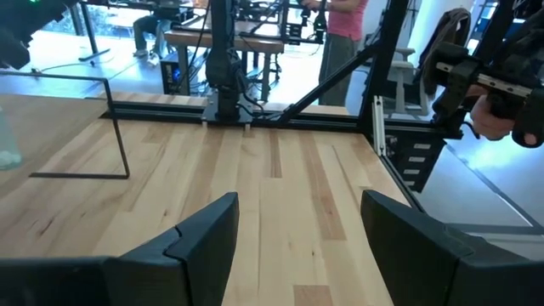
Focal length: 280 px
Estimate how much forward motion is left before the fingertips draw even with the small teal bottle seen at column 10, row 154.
Approx. 0.151 m
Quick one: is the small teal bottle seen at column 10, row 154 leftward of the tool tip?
Yes
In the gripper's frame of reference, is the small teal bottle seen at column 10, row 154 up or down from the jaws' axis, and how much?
0.033 m down
